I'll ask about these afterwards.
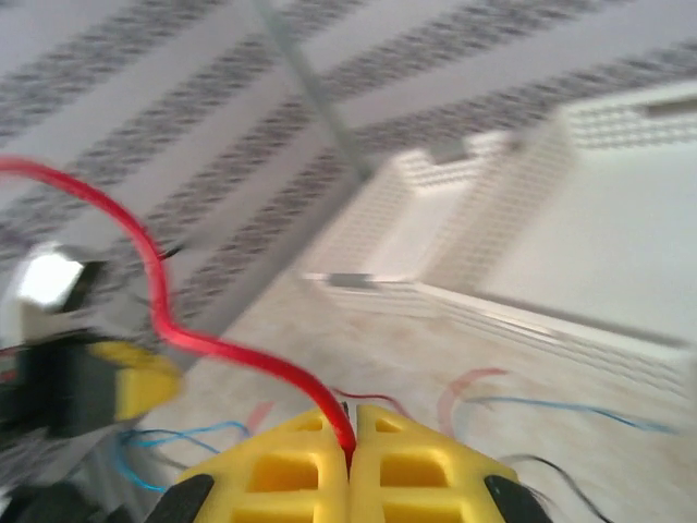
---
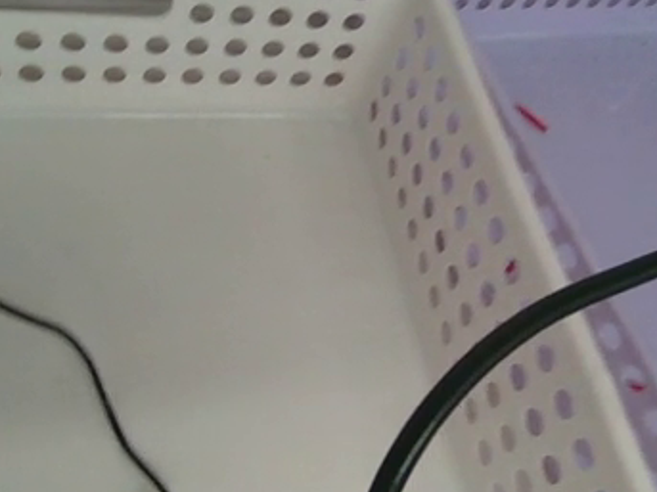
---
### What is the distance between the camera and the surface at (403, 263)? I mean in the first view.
It's roughly 63.3 cm from the lens.

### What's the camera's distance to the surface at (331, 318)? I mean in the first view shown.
The depth is 63.3 cm.

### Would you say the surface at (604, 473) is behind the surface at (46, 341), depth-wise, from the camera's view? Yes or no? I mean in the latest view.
No.

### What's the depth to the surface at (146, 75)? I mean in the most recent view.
Approximately 29.3 cm.

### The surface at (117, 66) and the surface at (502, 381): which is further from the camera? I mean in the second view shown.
The surface at (117, 66) is farther.

